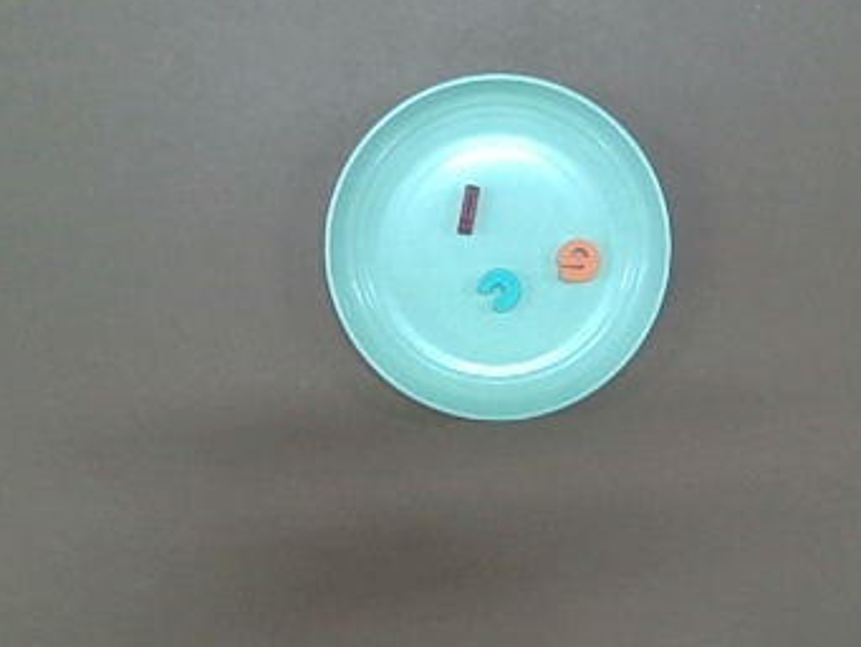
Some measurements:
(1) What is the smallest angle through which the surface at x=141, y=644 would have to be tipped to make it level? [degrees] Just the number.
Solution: 0
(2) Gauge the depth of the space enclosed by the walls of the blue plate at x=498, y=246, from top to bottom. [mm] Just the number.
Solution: 18
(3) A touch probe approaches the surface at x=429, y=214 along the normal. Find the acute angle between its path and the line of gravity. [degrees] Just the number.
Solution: 1
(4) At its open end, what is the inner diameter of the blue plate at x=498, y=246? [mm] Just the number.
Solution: 185
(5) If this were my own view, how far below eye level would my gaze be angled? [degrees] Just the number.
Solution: 82
